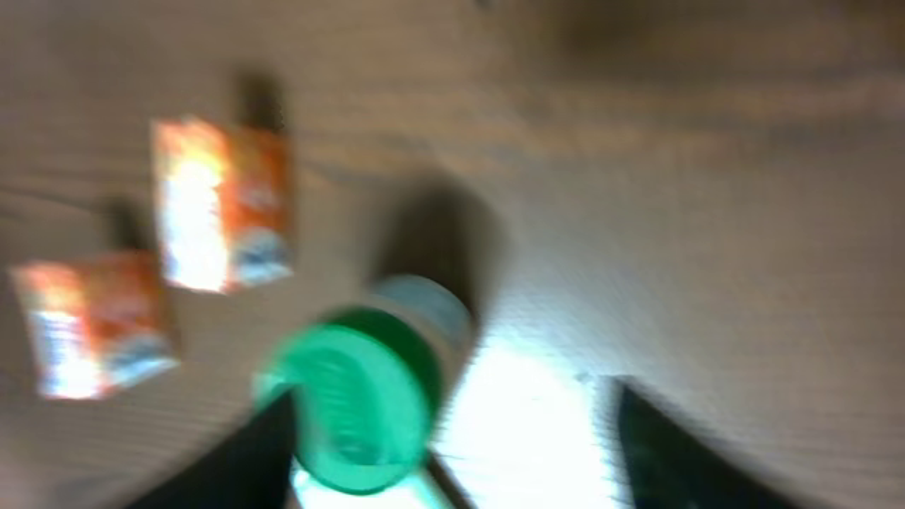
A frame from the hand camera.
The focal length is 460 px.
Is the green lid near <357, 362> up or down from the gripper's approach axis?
down

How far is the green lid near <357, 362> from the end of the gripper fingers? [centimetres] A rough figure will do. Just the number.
7

